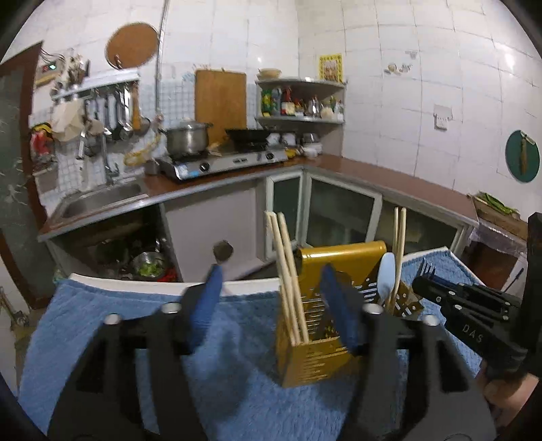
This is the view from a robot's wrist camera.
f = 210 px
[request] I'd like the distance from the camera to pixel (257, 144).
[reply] about 124.3 cm
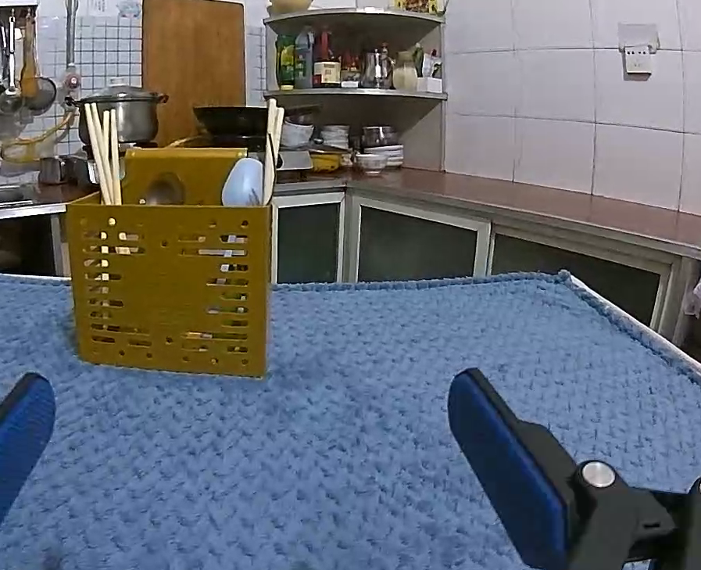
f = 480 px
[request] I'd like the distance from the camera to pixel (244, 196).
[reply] about 35.7 cm
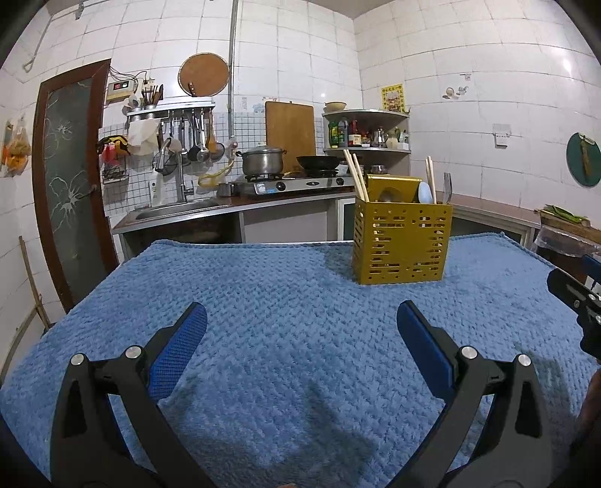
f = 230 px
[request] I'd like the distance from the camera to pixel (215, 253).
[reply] about 47.3 cm
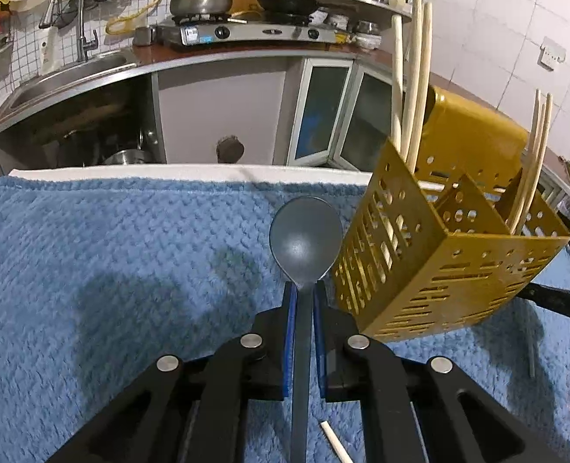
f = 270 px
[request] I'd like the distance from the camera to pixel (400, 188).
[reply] about 12.1 cm
